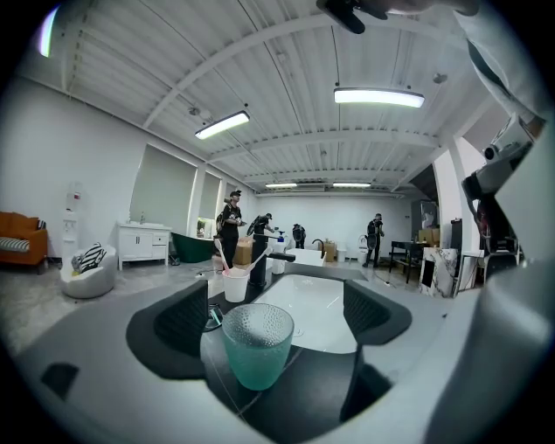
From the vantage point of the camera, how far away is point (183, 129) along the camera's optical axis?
7.012 feet

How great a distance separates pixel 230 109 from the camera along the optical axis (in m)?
1.769

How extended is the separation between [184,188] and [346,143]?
4.088 m

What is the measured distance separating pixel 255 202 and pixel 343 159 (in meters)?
3.882

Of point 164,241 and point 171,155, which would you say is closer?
point 164,241

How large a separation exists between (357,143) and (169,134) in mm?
4160

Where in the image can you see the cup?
(258, 343)

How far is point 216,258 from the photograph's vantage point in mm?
3487

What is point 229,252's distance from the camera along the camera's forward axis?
8.422 ft

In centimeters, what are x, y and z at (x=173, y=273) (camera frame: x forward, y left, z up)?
(192.5, 185.6, -92.2)

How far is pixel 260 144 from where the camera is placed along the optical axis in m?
2.682

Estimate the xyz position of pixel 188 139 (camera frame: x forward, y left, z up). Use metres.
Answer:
(2.485, 2.128, 1.966)

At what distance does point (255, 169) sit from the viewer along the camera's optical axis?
4206 millimetres

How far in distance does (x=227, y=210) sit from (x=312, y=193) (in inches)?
132.18

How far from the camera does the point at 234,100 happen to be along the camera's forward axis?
5.212ft

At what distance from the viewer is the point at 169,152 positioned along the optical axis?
2.396 meters

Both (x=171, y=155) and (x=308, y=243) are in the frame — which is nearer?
(x=171, y=155)

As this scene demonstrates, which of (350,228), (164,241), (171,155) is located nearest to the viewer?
(164,241)
